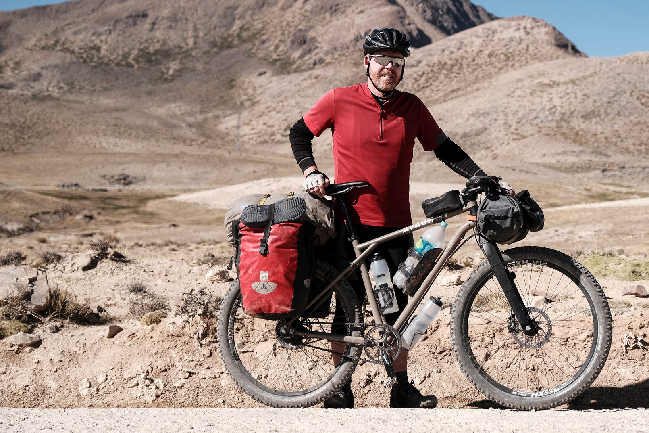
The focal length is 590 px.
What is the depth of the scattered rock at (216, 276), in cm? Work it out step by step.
Opposite edges: (205, 275), (228, 274)
Real span: about 31.7 cm
Apparent span = sqrt((228 - 205)^2 + (275 - 274)^2) = 23 px
Distance from the camera = focal length * real span / apparent span = 590 * 31.7 / 23 = 813.2 cm
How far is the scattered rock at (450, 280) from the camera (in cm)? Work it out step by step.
Opposite edges: (436, 281), (461, 278)
Real span: about 31.4 cm
Apparent span = sqrt((461 - 436)^2 + (281 - 278)^2) = 25 px
Distance from the camera = focal length * real span / apparent span = 590 * 31.4 / 25 = 741.0 cm
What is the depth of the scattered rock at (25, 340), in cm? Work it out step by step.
Opposite edges: (5, 340), (41, 339)
Real span: about 31.6 cm
Apparent span = sqrt((41 - 5)^2 + (340 - 339)^2) = 36 px
Distance from the camera = focal length * real span / apparent span = 590 * 31.6 / 36 = 517.9 cm
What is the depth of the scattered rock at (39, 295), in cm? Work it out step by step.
Opposite edges: (41, 277), (38, 310)
Real span: about 32.2 cm
Apparent span = sqrt((41 - 38)^2 + (310 - 277)^2) = 33 px
Distance from the camera = focal length * real span / apparent span = 590 * 32.2 / 33 = 575.7 cm
